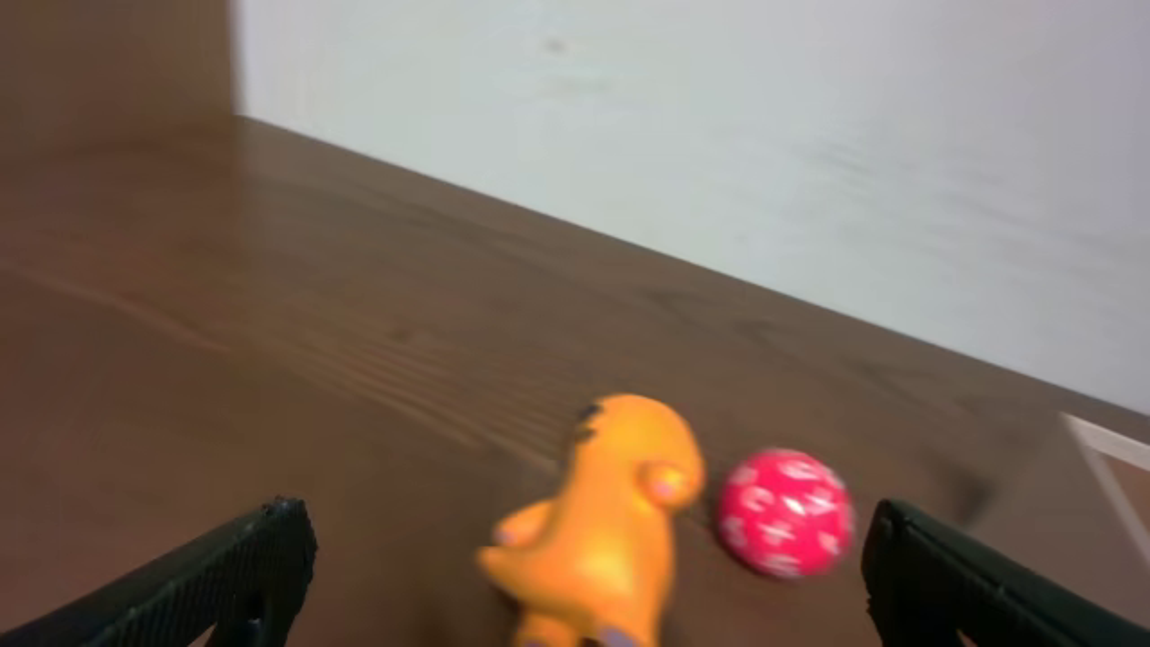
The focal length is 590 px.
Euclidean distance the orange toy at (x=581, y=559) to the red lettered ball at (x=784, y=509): 118 millimeters
